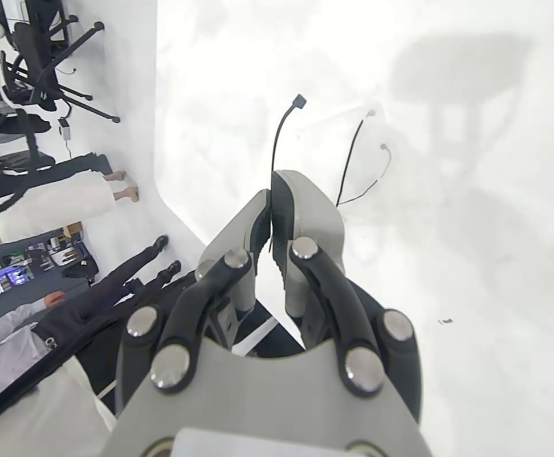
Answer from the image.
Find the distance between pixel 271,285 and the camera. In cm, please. Roughly 39.1 cm.
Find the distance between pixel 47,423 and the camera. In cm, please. Roughly 64.8 cm.
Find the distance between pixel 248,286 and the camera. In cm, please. Roughly 8.6 cm.
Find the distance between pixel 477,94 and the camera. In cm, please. Roughly 15.7 cm.
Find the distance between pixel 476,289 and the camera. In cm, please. Roughly 21.7 cm.
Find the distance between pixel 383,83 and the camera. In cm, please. Roughly 18.4 cm.
